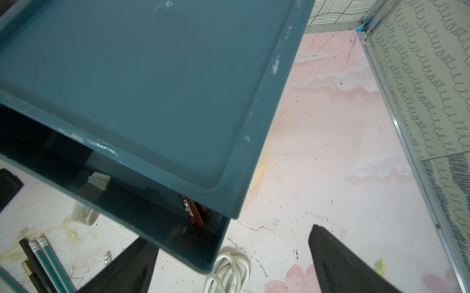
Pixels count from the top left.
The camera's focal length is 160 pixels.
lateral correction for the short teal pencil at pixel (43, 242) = left
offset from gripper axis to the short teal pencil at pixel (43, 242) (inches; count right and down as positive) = [-12.2, 6.6]
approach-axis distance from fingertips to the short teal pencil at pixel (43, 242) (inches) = 4.2
